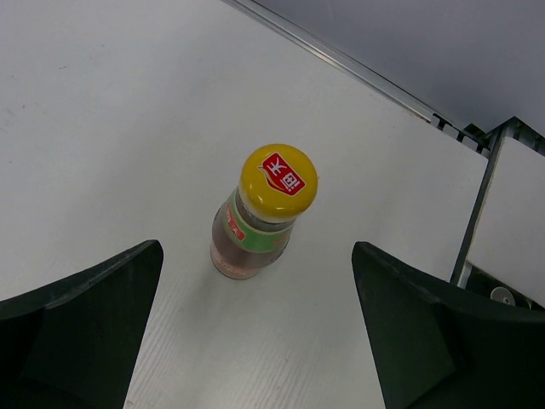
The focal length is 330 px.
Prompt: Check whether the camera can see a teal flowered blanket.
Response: no

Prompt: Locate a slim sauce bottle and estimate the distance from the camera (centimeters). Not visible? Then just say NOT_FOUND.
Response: [252, 231], 16 cm

